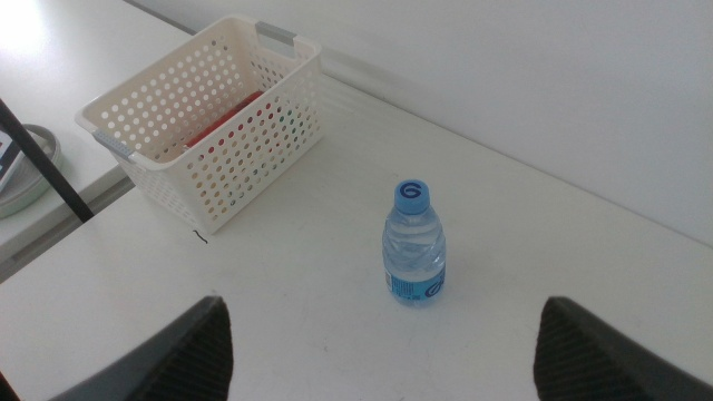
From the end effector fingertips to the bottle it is 0.361 m.
